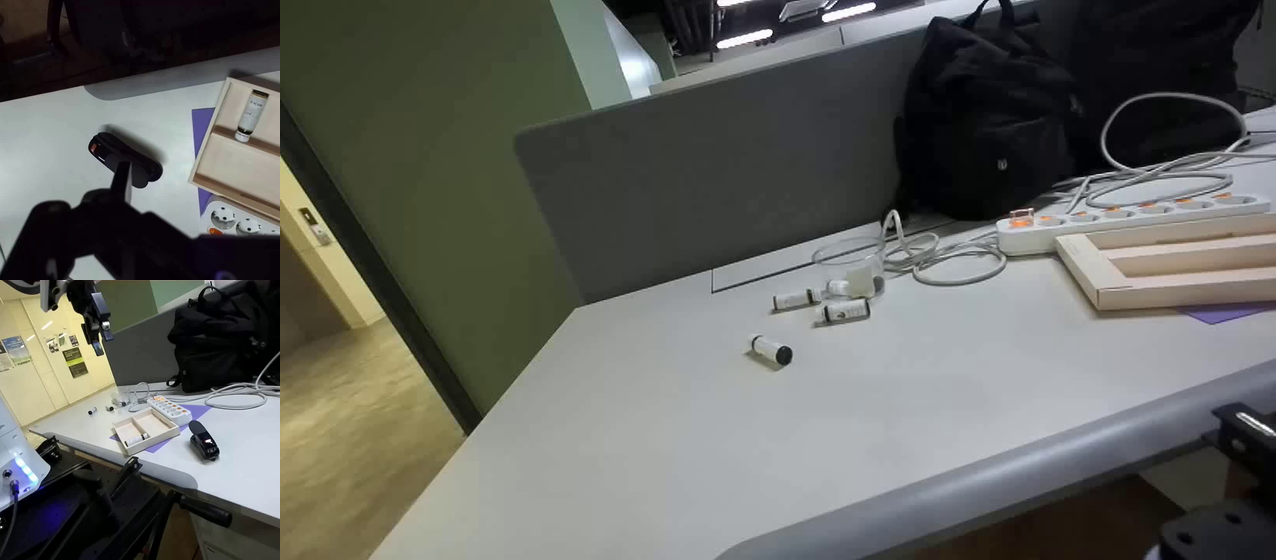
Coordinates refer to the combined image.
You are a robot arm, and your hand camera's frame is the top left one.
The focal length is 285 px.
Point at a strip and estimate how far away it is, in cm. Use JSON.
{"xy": [207, 225], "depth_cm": 47.7}
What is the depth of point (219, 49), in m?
1.05
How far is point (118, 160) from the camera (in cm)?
44.8
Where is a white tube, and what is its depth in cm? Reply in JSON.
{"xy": [253, 111], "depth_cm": 39.4}
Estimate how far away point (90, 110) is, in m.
0.51
